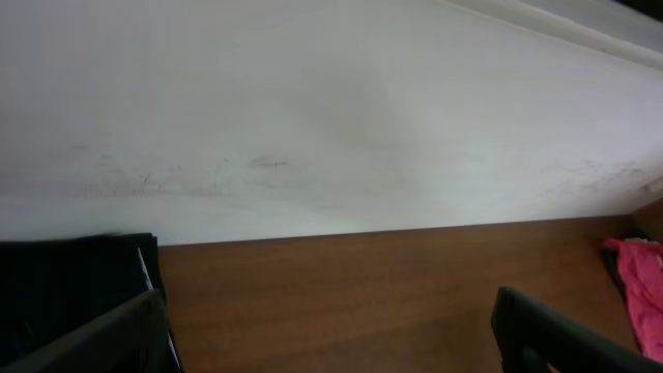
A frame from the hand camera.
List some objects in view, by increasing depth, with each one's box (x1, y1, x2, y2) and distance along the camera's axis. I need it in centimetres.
- black fabric: [0, 234, 166, 366]; 32.6 cm
- black fabric: [601, 248, 627, 302]; 75.5 cm

